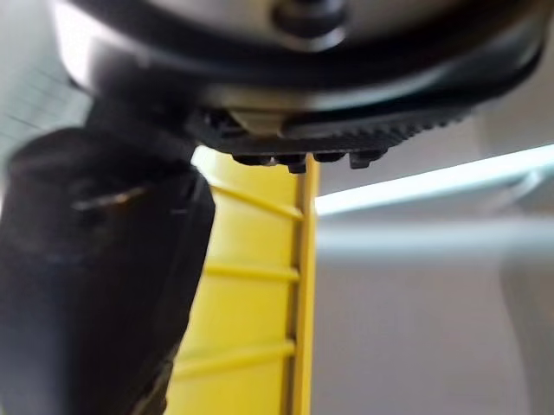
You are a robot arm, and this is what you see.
> Please report the distance between the lens and the point at (82, 349).
~48 millimeters
> Compute the depth of the point at (107, 284) in camera coordinates.
~50 millimeters
> Depth to the point at (488, 25), please.
~40 millimeters
> Depth reading at the point at (76, 288)?
~47 millimeters
> How far away does the point at (79, 289) sit from the point where this was shot?
~47 millimeters
> Give me the depth of the point at (144, 287).
~56 millimeters
> How far away from the viewer does the point at (165, 203) sit?
~57 millimeters
